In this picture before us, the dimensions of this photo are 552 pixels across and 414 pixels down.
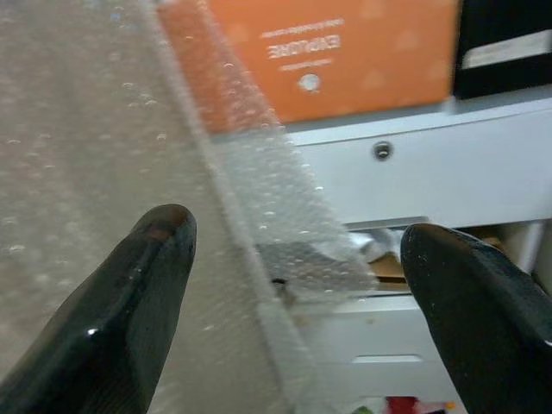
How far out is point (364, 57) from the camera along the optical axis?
349 millimetres

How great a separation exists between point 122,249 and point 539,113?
0.439 m

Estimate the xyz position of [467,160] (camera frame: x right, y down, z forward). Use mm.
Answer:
(219, -53, 407)

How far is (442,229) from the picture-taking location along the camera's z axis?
8.8 centimetres

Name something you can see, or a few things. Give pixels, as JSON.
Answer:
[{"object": "bubble-wrap sheet", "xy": [104, 129]}]

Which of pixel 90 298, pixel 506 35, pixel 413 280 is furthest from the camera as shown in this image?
pixel 506 35

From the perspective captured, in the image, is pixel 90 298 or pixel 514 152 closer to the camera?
pixel 90 298

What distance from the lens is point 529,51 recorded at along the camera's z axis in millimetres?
328

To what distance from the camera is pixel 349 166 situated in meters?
0.420

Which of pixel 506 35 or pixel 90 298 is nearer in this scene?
pixel 90 298

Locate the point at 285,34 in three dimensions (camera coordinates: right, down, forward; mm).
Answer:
(6, -169, 344)

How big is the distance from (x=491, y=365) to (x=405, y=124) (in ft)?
1.183

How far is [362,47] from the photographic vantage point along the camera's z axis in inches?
13.57

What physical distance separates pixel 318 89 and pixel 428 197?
0.197 m

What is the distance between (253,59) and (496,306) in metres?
0.343

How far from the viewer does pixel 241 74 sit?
0.361 metres

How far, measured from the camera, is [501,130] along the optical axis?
38.3cm

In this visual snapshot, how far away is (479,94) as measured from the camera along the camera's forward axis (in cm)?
35.5
